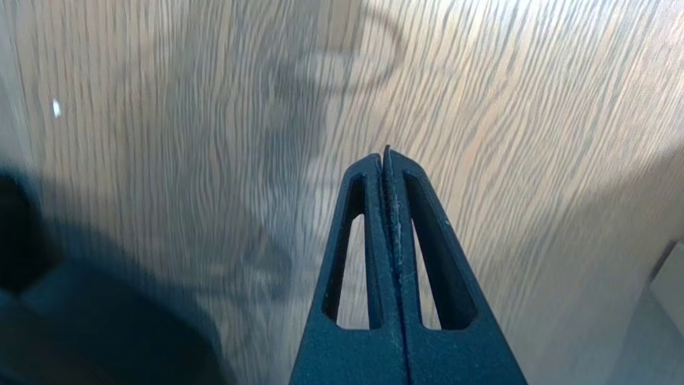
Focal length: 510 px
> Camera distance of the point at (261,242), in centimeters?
About 50.5 cm from the camera.
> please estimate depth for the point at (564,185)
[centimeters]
It's about 46.0 cm away.
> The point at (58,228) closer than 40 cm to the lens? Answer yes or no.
no
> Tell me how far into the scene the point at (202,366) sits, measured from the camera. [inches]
Depth: 19.4 in.
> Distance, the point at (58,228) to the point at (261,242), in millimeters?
209 mm
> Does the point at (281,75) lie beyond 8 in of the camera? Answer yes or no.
yes
